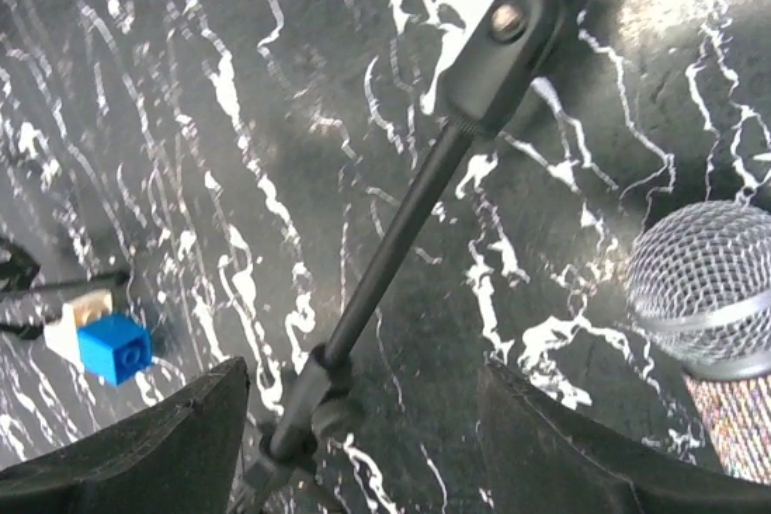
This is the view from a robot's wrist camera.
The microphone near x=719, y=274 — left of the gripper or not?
No.

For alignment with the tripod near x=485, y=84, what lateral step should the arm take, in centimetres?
Something like 3.3 cm right.

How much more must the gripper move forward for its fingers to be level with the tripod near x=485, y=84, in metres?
About 0.057 m along the axis.

